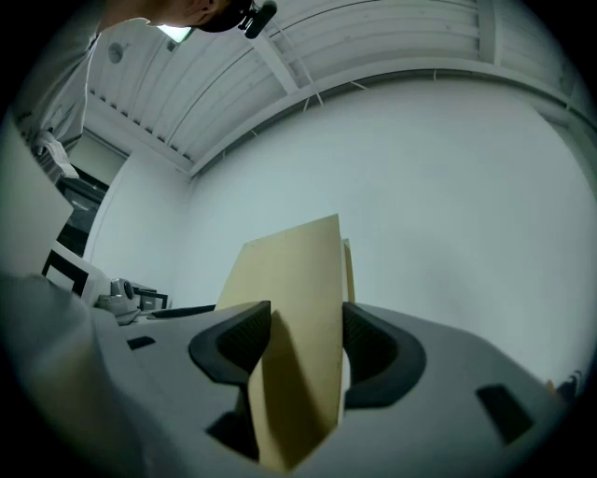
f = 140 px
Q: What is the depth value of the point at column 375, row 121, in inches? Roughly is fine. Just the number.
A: 29
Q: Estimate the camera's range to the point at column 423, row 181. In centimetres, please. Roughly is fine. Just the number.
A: 50
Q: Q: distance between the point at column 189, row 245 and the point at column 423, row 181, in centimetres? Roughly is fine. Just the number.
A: 176
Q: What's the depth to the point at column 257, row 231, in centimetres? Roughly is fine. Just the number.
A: 82
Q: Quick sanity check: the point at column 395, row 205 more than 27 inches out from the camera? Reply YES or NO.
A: NO
